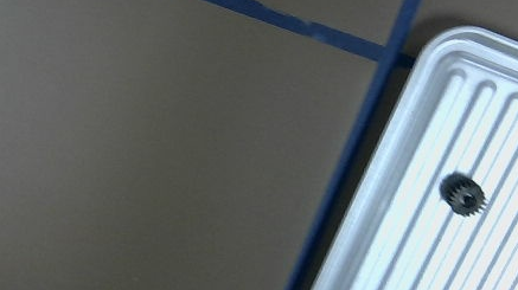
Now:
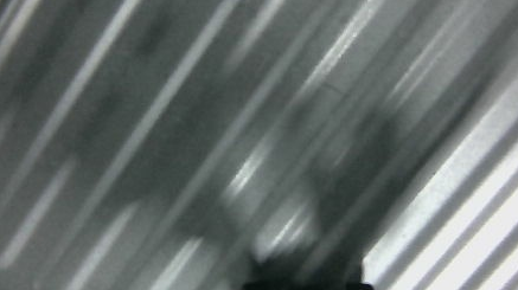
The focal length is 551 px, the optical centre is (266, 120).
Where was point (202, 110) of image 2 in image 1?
[435, 281]
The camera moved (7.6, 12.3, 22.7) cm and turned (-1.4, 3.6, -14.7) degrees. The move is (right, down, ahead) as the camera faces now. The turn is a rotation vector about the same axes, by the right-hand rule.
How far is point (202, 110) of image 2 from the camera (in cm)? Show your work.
In image 1: (435, 281)
Lens distortion: small
Without the rotation = (435, 281) rotated by (1.4, -3.6, 14.7) degrees = (354, 297)
Shift in y = 297 - 110 = 187 px
Pixels from centre = 297 - 120 = 177 px
Depth = (focal length * move down - pixels from centre * move ahead) / shift = (551 * 12.3 - 177 * 22.7) / 187 = (6777.3 - 4017.9) / 187 = 2759.4 / 187 = 14.8 cm
